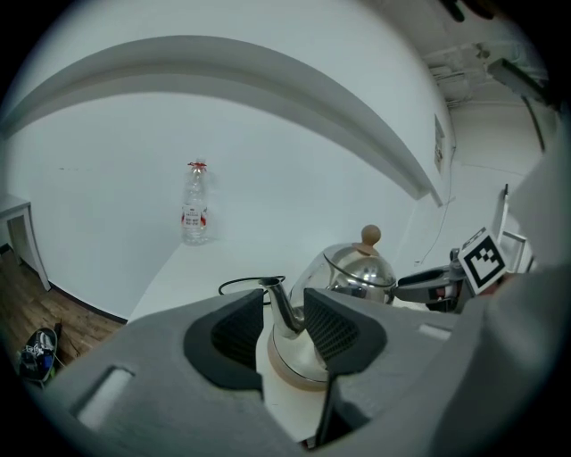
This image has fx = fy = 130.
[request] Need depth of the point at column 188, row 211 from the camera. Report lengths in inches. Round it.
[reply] 15
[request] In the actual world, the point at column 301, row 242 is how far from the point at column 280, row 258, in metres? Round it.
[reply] 0.18
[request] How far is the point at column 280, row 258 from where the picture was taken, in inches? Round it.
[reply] 20
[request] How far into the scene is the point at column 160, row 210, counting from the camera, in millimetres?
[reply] 398
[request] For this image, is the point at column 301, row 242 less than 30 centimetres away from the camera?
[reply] No.
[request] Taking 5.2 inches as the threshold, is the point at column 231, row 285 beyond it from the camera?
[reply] Yes.
